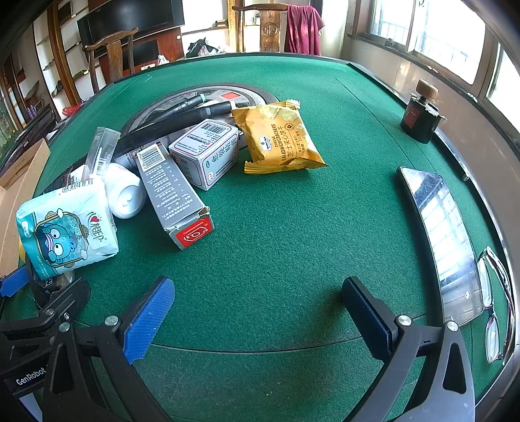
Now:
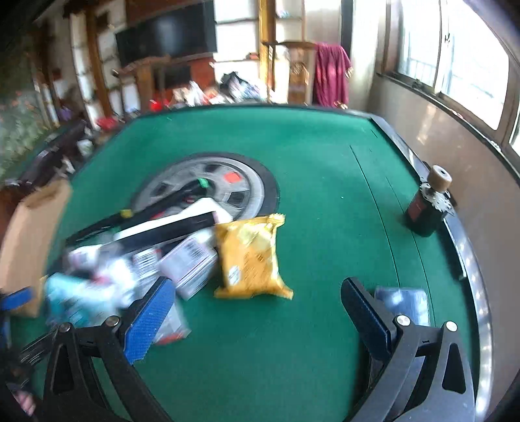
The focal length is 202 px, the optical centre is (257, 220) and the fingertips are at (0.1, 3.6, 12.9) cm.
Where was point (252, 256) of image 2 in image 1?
[280, 126]
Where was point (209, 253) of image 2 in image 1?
[231, 127]
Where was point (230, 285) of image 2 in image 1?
[263, 151]
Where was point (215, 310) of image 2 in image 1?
[245, 190]
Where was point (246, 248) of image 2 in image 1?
[272, 120]
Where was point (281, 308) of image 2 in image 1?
[317, 182]
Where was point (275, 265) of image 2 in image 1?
[306, 131]
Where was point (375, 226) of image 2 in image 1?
[378, 128]
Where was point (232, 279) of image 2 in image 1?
[264, 144]
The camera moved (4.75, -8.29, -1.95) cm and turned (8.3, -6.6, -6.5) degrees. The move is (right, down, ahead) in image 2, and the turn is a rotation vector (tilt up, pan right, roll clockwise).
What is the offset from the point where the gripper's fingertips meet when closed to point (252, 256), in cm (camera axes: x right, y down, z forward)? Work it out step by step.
In image 1: (280, 126)
Lens distortion: too large to triangulate
Estimated depth: about 17.3 cm
Right of the camera = (x - centre x) * depth / focal length = (252 - 257) * 17.3 / 202 = -0.4 cm
Down from the camera = (y - centre y) * depth / focal length = (256 - 220) * 17.3 / 202 = 3.1 cm
From the fingertips = (right, down, depth) - fingertips = (-0.4, 3.1, 17.3) - (0.1, 3.6, 12.9) = (-0.5, -0.5, 4.4) cm
Between the fingers? no
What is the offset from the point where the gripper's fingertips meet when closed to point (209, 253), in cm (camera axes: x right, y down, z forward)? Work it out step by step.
In image 1: (231, 127)
Lens distortion: too large to triangulate
Estimated depth: about 17.7 cm
Right of the camera = (x - centre x) * depth / focal length = (209 - 257) * 17.7 / 202 = -4.2 cm
Down from the camera = (y - centre y) * depth / focal length = (253 - 220) * 17.7 / 202 = 2.9 cm
From the fingertips = (right, down, depth) - fingertips = (-4.2, 2.9, 17.7) - (0.1, 3.6, 12.9) = (-4.3, -0.7, 4.8) cm
Between the fingers? no
